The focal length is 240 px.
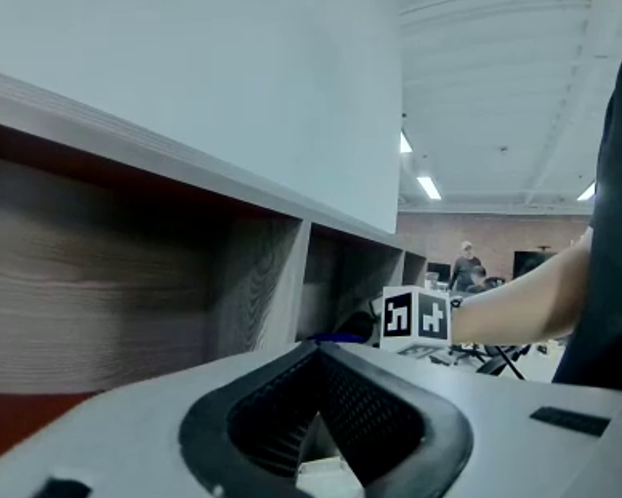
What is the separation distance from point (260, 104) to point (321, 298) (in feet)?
1.180

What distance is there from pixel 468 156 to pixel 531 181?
152.8 cm

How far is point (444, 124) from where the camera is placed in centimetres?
241.8

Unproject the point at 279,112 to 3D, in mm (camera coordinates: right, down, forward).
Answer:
(-49, -207, 333)

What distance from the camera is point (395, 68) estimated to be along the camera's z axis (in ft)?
2.490

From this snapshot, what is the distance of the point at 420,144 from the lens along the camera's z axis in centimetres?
302.2

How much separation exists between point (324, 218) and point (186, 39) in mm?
263

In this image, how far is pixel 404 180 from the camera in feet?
13.148

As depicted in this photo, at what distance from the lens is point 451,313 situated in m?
0.308

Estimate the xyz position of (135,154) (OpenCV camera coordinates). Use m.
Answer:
(-0.084, -0.044, 0.096)

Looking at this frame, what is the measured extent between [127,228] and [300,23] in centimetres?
44.8

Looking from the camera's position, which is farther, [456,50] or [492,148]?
[492,148]

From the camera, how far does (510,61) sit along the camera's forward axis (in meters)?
1.296

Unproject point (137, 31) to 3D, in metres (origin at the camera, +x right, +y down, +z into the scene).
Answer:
(-0.181, -0.217, 0.157)

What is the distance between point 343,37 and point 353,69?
84mm

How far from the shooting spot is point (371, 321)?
356mm

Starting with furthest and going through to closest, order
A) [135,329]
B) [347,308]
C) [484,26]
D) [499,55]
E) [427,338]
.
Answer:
[499,55], [484,26], [347,308], [427,338], [135,329]

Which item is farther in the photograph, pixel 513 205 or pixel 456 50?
pixel 513 205

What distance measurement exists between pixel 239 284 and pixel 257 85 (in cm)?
27.0

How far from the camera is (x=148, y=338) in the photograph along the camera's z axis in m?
0.223

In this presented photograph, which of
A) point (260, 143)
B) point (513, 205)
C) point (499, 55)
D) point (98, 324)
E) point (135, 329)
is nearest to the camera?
point (98, 324)

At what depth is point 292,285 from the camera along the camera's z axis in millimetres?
201

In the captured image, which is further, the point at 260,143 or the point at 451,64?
the point at 451,64
